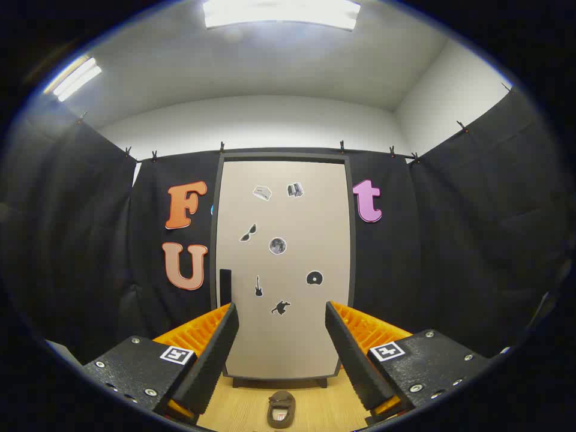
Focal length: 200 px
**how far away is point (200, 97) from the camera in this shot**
Maybe 176.1 cm.

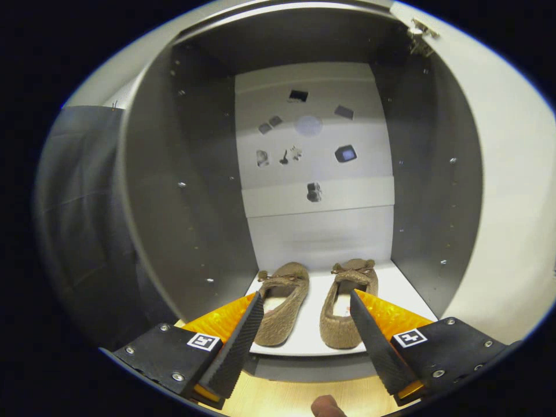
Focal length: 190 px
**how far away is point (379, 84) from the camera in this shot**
Maybe 31.0 cm.

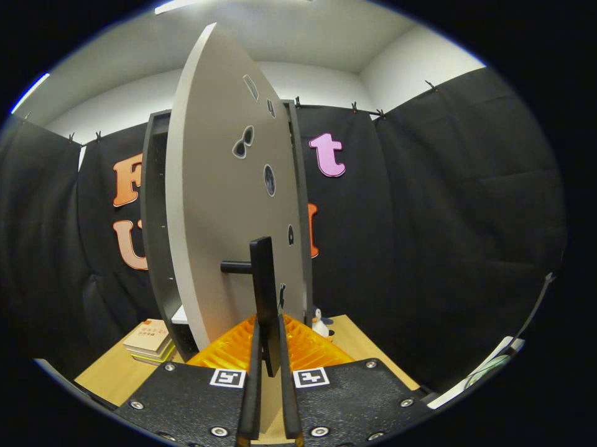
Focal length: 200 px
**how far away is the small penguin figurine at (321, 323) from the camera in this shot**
Maybe 66.8 cm.

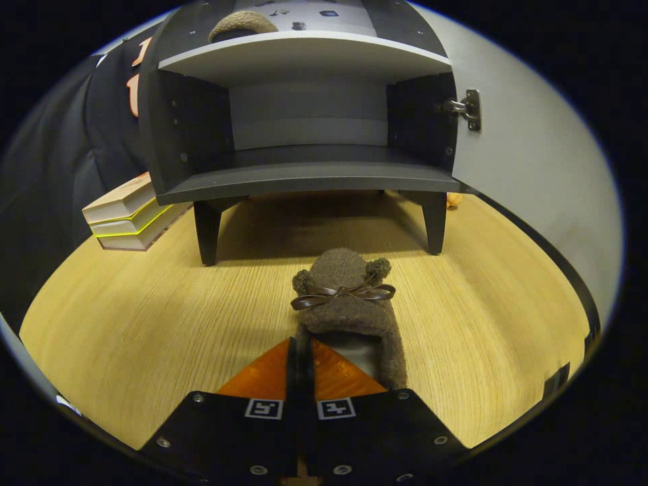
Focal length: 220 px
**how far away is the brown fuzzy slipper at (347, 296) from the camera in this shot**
Maybe 14.9 cm.

